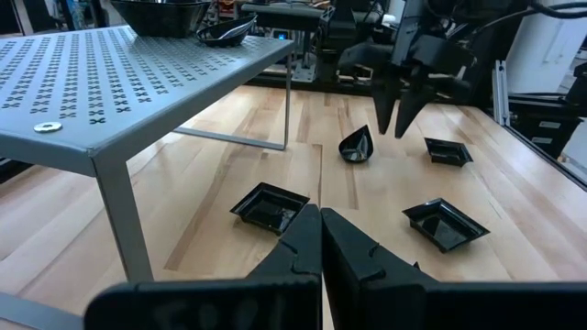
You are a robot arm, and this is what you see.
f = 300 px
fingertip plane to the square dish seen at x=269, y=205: 7.8in.
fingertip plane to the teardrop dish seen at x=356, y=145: 13.8in.
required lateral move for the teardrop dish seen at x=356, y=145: Right.
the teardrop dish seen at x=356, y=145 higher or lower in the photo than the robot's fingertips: Higher.
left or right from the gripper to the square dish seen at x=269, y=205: Left.
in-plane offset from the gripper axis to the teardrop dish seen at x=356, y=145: Right: 3.2in / down: 2.7in.
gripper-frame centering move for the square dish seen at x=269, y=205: Left: 1.6in / down: 3.7in.
